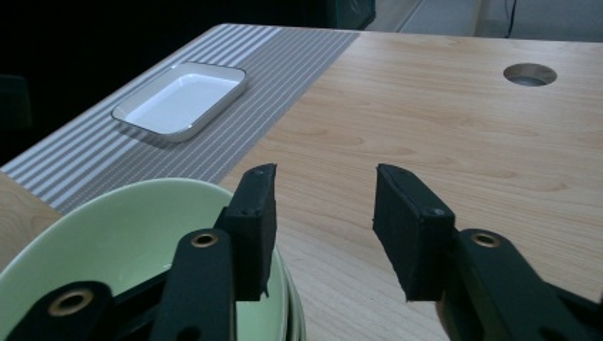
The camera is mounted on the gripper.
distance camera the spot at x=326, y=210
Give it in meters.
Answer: 0.262 meters.
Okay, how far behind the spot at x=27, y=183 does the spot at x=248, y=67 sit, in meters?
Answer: 0.110 meters.
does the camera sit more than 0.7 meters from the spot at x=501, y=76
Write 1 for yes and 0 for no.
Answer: 0
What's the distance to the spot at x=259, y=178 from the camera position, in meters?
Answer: 0.093 meters.
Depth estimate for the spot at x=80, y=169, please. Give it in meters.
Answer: 0.364 meters.
